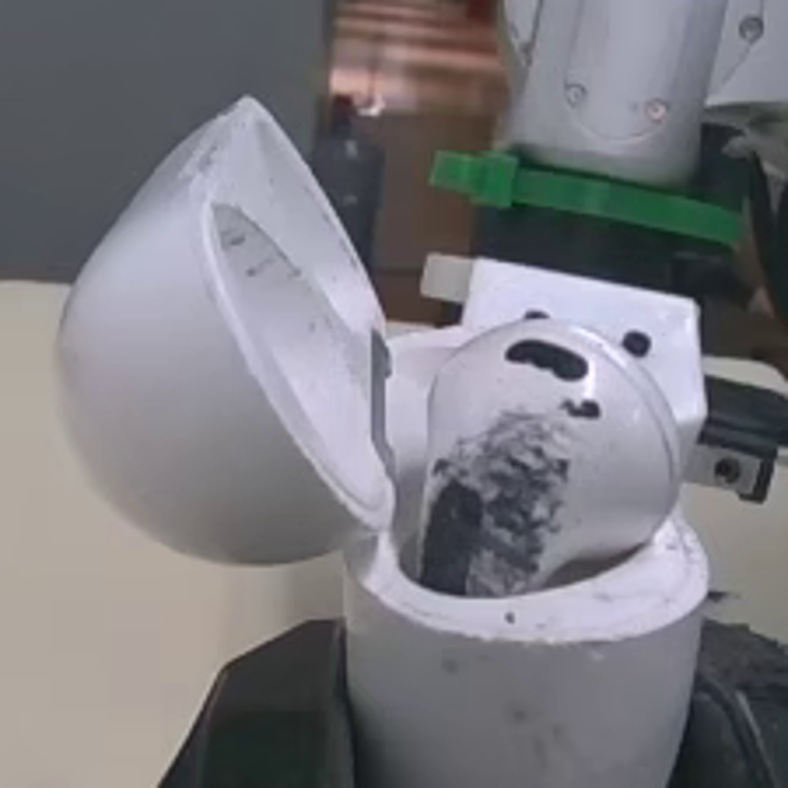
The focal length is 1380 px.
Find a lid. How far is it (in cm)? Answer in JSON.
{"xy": [225, 323], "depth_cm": 6.6}
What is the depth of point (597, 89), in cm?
29.2
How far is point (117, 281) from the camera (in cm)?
6.9
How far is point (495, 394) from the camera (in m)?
0.075
